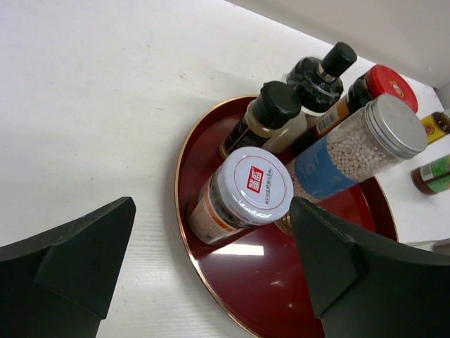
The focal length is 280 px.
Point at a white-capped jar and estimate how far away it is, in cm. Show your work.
Location: (247, 193)
Opposite edges: (225, 159), (249, 227)
Apparent span = √((249 - 225)² + (227 - 159)²) = 72 px
Physical span ≈ 5.3 cm
Depth = focal length × physical span / apparent span = 280 × 5.3 / 72 = 20.6 cm
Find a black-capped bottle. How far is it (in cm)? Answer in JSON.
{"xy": [277, 105], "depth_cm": 23.8}
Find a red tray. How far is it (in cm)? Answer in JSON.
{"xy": [252, 274], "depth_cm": 27.5}
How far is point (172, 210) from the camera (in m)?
0.274
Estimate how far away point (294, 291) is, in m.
0.287
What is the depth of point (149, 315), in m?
0.226
